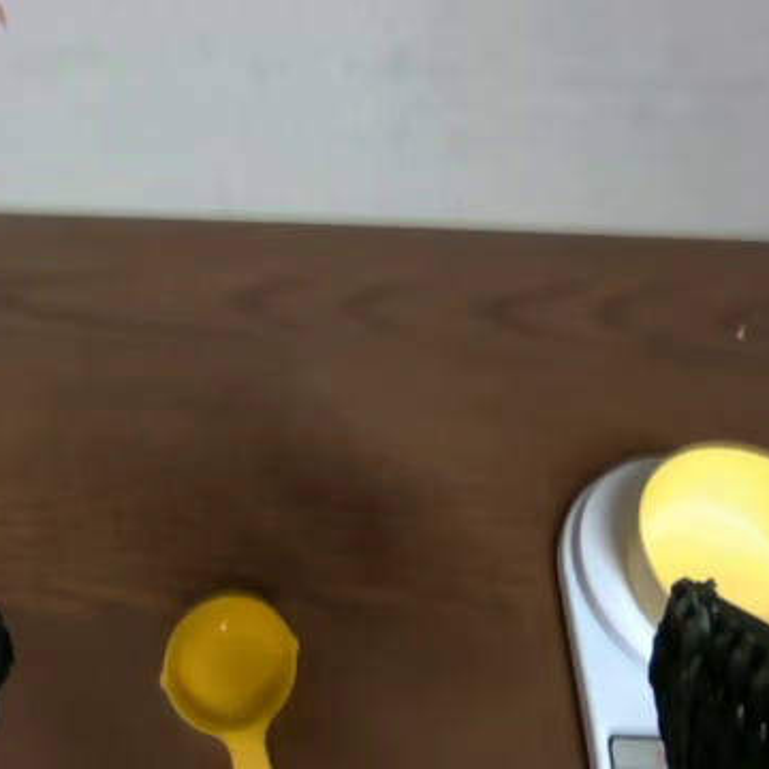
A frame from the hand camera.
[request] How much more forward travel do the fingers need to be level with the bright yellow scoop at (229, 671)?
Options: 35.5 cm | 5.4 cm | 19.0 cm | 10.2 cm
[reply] 19.0 cm
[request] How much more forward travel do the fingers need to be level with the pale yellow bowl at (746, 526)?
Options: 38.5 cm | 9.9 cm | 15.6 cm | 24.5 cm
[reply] 24.5 cm
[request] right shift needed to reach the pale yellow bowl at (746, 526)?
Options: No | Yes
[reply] Yes
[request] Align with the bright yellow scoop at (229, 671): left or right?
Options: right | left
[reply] left
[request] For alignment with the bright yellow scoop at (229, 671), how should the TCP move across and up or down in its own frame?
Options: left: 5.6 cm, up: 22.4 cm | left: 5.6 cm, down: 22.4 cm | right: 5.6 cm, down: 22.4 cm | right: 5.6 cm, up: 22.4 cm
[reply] left: 5.6 cm, down: 22.4 cm
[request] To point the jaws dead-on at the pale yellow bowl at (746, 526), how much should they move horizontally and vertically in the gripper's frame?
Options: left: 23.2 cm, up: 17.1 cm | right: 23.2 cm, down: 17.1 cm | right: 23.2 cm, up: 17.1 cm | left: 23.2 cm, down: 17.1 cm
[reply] right: 23.2 cm, down: 17.1 cm
